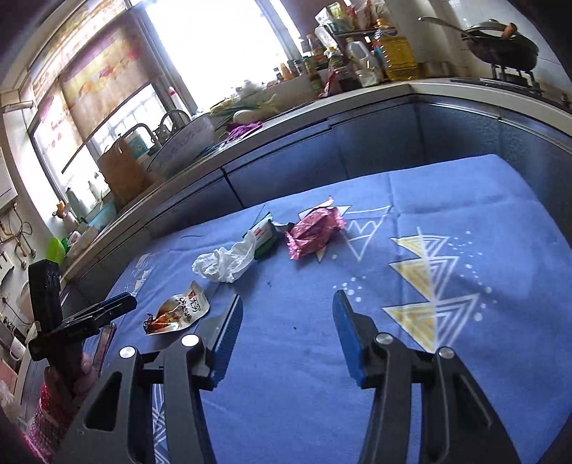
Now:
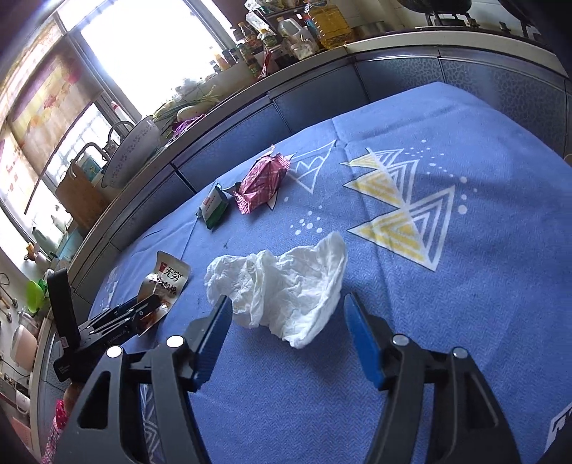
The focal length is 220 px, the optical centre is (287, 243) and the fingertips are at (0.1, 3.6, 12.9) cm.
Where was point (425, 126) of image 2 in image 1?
[473, 215]
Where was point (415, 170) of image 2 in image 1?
[452, 269]
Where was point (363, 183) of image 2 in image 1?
[406, 268]
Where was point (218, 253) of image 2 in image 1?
[261, 288]
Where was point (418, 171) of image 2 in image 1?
[454, 270]
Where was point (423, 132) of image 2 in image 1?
[469, 223]
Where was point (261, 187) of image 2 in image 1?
[313, 237]
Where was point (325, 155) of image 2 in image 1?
[377, 221]
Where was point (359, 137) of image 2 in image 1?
[412, 210]
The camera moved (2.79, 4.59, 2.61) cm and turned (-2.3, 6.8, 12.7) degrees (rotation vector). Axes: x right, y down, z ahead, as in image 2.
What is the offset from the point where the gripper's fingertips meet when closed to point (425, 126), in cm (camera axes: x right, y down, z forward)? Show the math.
Same point in image 1: (473, 215)
Lens distortion: too large to triangulate
Depth ≈ 18.6 cm
Right of the camera ≈ 15.5 cm
Down from the camera ≈ -13.3 cm
Offset = (right, down, depth) − fingertips = (15.5, -13.3, 18.6) − (0.1, 3.6, 12.9) = (15.4, -16.9, 5.7) cm
Would the fingertips close on that exact spot? no
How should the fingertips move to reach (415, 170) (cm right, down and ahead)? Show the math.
Same point in image 1: (452, 269)
Lens distortion: too large to triangulate
Depth ≈ 15.3 cm
Right of the camera ≈ 10.7 cm
Down from the camera ≈ -6.1 cm
Offset = (right, down, depth) − fingertips = (10.7, -6.1, 15.3) − (0.1, 3.6, 12.9) = (10.6, -9.7, 2.4) cm
Would the fingertips close on that exact spot? no
